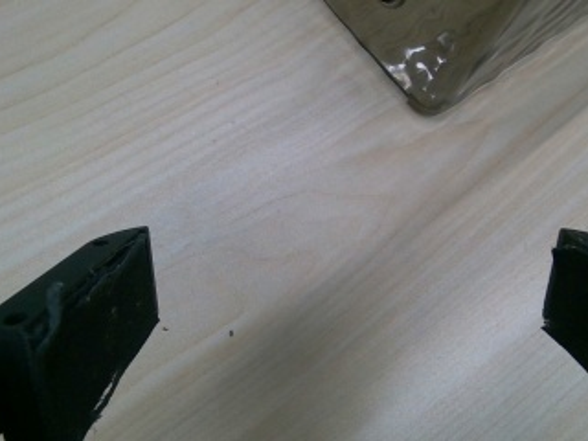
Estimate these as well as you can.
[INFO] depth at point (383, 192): 158 mm
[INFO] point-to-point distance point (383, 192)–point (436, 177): 23 mm
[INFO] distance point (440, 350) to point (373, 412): 33 mm
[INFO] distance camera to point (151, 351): 141 mm
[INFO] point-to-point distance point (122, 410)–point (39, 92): 130 mm
